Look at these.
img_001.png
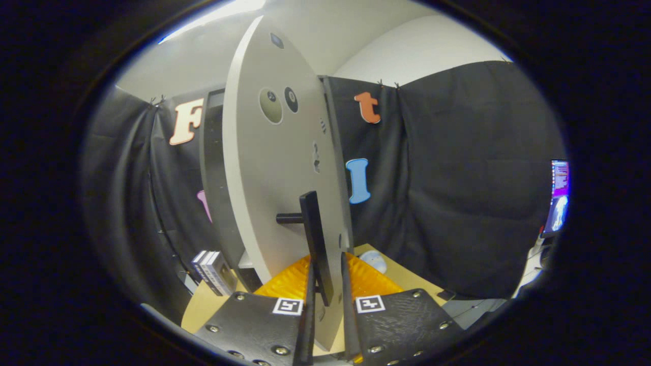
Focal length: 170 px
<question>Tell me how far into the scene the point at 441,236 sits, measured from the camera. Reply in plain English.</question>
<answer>The point at 441,236 appears at a camera distance of 909 millimeters.</answer>
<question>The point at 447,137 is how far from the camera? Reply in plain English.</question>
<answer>From where the picture was taken, the point at 447,137 is about 797 millimeters away.</answer>
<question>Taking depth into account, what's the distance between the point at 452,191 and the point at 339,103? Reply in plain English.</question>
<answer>The estimated distance from the point at 339,103 to the point at 452,191 is 965 millimeters.</answer>
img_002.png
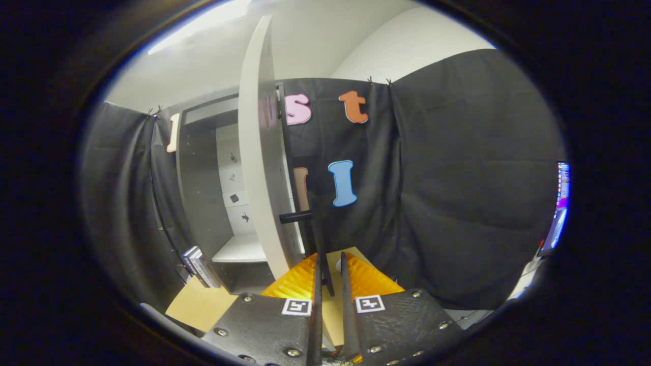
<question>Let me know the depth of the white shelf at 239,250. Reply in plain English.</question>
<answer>The white shelf at 239,250 appears at a camera distance of 563 millimeters.</answer>
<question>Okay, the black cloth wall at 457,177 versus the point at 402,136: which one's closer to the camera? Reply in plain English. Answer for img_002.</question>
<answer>In the depth comparison of the black cloth wall at 457,177 and the point at 402,136, the closer one is the black cloth wall at 457,177.</answer>
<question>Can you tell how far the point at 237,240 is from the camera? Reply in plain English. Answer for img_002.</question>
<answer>The estimated depth of the point at 237,240 from the camera is 674 millimeters.</answer>
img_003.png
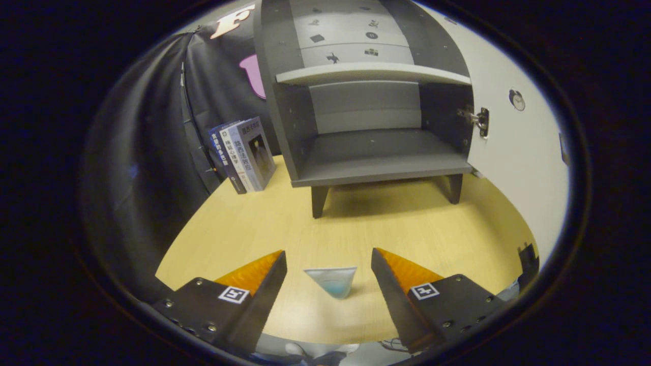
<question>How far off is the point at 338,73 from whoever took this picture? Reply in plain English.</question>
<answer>The point at 338,73 is at a depth of 220 millimeters.</answer>
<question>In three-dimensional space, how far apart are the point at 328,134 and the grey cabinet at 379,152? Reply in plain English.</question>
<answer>Straight-line distance, the point at 328,134 to the grey cabinet at 379,152: 227 millimeters.</answer>
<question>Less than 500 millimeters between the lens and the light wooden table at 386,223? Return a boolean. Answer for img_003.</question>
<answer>True</answer>
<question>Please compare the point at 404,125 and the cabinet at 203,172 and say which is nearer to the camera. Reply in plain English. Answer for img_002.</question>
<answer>Of the cabinet at 203,172 and the point at 404,125, the one nearer the lens is the cabinet at 203,172.</answer>
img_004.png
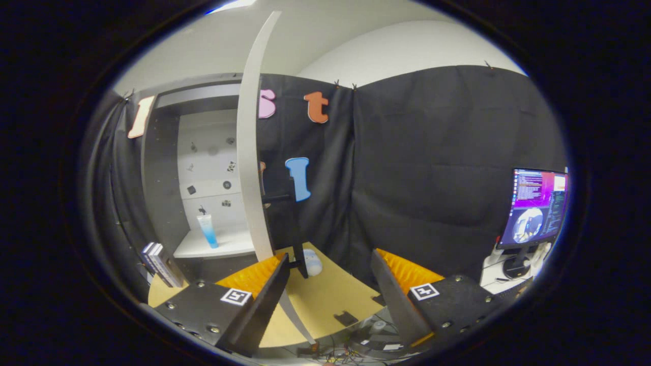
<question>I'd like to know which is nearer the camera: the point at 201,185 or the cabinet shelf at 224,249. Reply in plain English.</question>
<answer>Between the point at 201,185 and the cabinet shelf at 224,249, the one that comes first in depth is the cabinet shelf at 224,249.</answer>
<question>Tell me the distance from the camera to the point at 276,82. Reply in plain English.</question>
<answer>The point at 276,82 is at a depth of 865 millimeters.</answer>
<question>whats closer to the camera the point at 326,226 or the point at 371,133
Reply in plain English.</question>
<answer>Measured from the camera, the closer of the point at 326,226 and the point at 371,133 is the point at 371,133.</answer>
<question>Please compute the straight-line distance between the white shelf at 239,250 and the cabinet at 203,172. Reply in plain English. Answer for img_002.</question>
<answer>Measured in 3D, the distance from the white shelf at 239,250 to the cabinet at 203,172 is 401 millimeters.</answer>
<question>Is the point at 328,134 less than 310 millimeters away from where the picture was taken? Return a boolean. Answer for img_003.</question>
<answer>False</answer>
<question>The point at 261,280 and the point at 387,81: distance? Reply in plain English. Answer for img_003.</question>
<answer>Measured point to point, the point at 261,280 and the point at 387,81 are 583 millimeters apart.</answer>
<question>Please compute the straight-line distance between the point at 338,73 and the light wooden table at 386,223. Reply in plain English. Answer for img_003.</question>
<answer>The point at 338,73 and the light wooden table at 386,223 are 343 millimeters apart.</answer>
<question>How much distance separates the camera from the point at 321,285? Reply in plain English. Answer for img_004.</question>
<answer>The depth of the point at 321,285 is 674 millimeters.</answer>
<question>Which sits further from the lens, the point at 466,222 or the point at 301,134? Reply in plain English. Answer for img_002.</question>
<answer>Looking at the point at 301,134 and the point at 466,222, the one further back is the point at 301,134.</answer>
